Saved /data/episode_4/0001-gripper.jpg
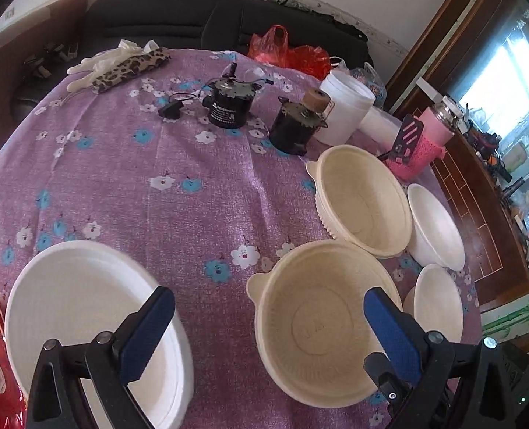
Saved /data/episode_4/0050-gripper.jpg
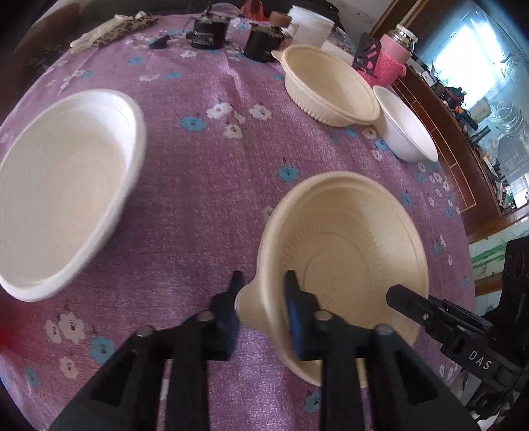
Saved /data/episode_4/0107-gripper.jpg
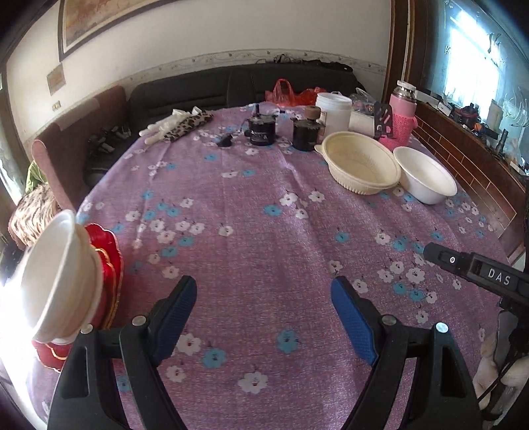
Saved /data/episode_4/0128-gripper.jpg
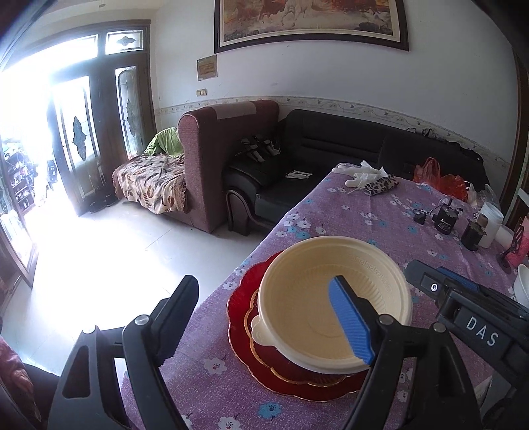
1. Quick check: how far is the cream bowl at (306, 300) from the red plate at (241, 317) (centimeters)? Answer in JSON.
{"answer_cm": 7.7}
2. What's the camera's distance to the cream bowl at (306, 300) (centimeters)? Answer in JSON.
{"answer_cm": 18.9}
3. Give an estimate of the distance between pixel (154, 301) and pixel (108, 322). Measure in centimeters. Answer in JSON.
{"answer_cm": 36.9}
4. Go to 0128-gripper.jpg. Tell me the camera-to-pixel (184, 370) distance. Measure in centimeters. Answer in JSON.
{"answer_cm": 17.5}
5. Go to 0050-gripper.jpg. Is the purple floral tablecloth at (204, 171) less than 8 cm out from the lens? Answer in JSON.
{"answer": false}
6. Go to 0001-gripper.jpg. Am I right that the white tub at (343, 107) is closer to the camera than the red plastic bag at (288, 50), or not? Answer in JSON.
{"answer": true}
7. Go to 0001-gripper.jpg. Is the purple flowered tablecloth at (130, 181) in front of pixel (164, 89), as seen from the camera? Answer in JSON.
{"answer": true}
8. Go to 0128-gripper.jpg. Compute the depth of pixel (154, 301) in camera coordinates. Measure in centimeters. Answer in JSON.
{"answer_cm": 106.9}
